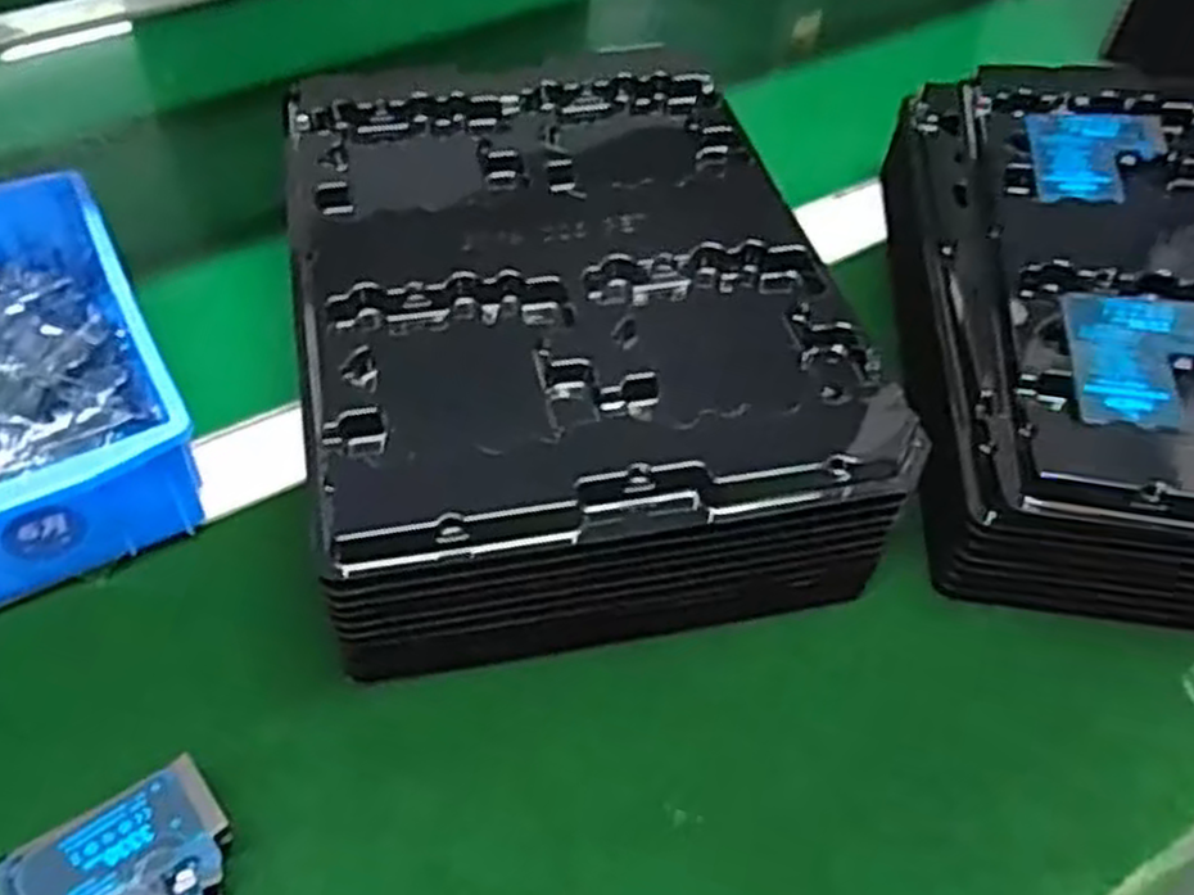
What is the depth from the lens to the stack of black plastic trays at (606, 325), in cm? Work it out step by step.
Opposite edges: (301, 420), (919, 420)
Physical size across the line of sight ≈ 26.7 cm
Size in pixels = 919 - 301 = 618 px
Focal length ≈ 1010 px
Distance = focal length · physical size / size in pixels = 1010 · 26.7 / 618 = 43.6 cm
